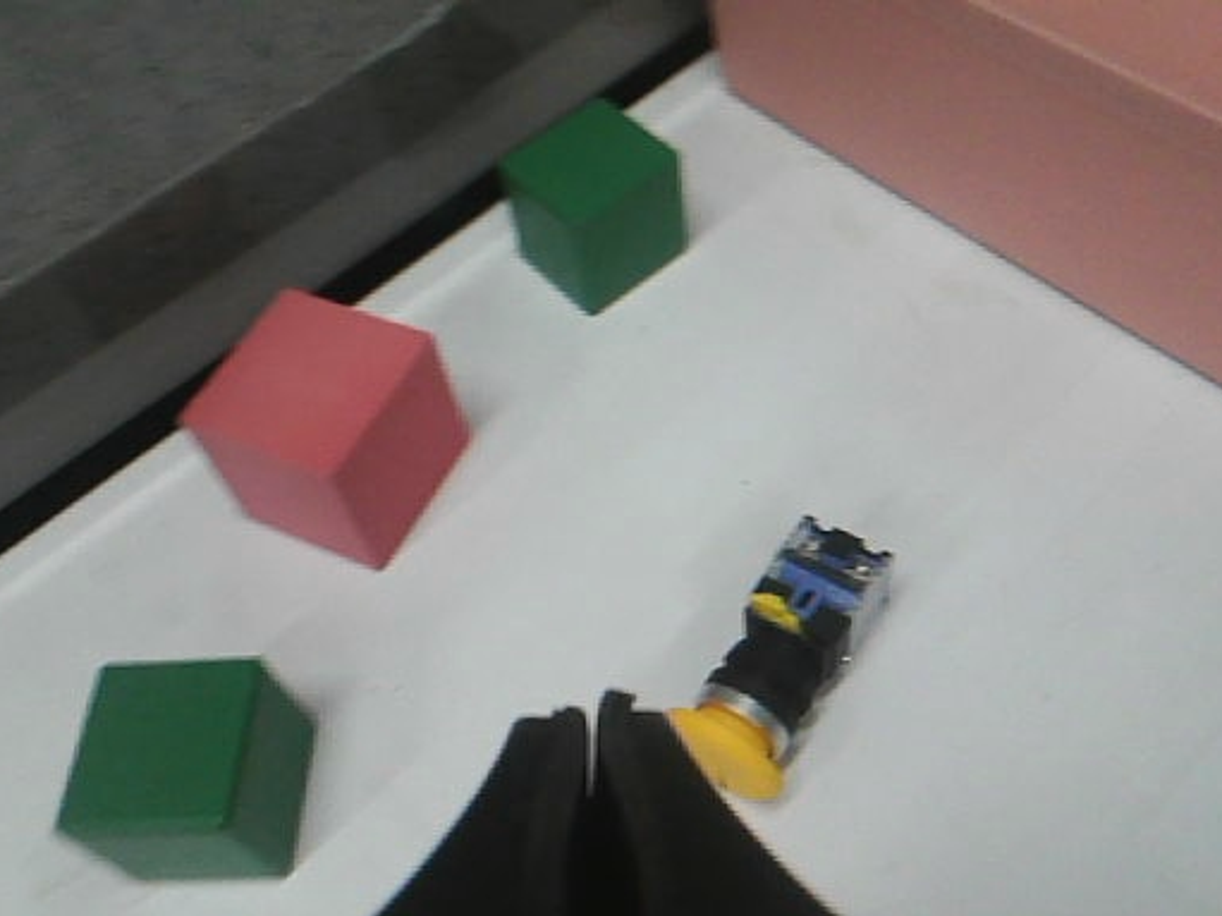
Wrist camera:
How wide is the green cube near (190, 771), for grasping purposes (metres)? 0.064 metres
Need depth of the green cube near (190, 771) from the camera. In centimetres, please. 31.9 centimetres
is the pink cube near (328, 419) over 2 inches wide Yes
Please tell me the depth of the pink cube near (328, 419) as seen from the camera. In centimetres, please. 36.4 centimetres
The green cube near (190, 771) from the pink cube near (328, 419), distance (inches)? 4.4 inches
